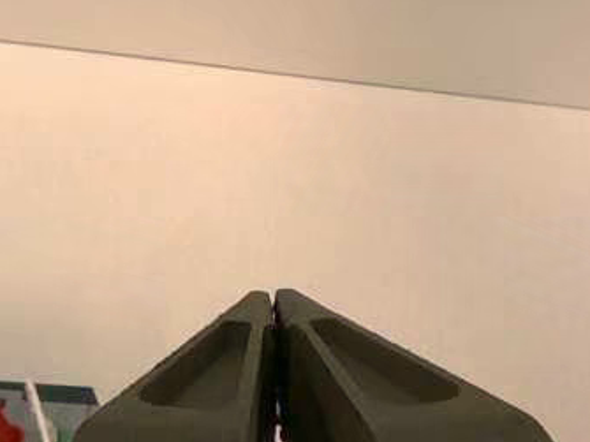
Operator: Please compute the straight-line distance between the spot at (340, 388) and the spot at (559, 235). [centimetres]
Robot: 54.0 centimetres
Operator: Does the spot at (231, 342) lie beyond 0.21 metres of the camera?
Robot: No
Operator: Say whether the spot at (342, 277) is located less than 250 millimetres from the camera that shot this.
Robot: No
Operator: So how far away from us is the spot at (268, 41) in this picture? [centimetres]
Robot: 67.9 centimetres
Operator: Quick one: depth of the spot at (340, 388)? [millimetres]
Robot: 93 millimetres
